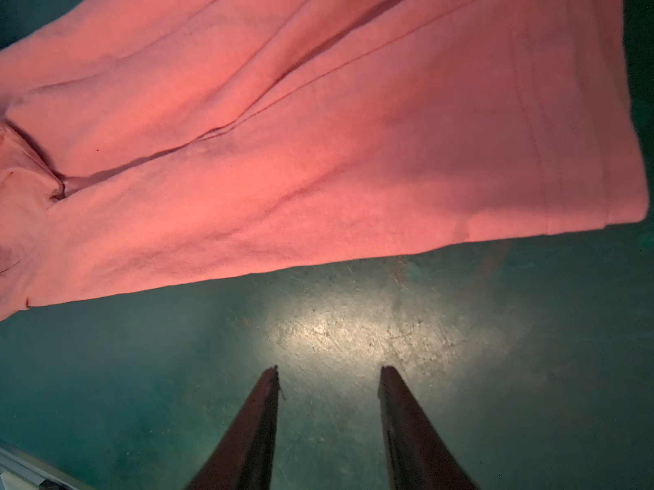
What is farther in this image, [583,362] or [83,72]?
[83,72]

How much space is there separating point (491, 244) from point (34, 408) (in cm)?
64.3

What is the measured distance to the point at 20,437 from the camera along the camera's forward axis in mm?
473

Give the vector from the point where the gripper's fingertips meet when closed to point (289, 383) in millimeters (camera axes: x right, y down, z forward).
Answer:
(-27, 57, 128)

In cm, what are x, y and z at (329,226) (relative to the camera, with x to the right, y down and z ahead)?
(0.1, -1.1, 16.7)

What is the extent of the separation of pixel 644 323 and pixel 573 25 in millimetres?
133

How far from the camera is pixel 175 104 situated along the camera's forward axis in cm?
19.3

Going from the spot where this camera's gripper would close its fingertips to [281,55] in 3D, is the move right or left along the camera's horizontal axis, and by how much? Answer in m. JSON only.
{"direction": "left", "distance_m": 0.023}

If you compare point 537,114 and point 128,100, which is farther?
point 128,100

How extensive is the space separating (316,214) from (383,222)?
41 millimetres

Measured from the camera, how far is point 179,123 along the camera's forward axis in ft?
0.643

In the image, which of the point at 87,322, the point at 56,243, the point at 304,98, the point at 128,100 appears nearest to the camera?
the point at 304,98

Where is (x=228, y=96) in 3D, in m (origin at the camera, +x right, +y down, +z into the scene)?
(-0.062, -0.088, 0.169)

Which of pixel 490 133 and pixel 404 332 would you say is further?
pixel 404 332

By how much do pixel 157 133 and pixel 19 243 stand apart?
0.244 m

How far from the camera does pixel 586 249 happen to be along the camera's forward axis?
0.451 ft

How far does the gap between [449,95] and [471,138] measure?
0.072 ft

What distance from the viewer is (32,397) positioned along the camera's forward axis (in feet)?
1.365

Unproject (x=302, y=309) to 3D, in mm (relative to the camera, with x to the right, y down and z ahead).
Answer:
(-18, 44, 204)

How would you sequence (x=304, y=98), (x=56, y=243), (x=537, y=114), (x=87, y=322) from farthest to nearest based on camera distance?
(x=87, y=322) > (x=56, y=243) > (x=304, y=98) > (x=537, y=114)

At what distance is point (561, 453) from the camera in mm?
164

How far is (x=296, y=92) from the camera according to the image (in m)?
0.147

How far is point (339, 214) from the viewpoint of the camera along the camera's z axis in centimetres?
16.2

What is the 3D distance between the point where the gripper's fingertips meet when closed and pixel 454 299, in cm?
10.5

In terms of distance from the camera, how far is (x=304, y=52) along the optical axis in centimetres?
14.8

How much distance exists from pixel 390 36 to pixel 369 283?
127 millimetres

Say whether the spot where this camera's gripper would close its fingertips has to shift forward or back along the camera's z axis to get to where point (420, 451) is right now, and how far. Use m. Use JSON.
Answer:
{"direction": "back", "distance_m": 0.032}
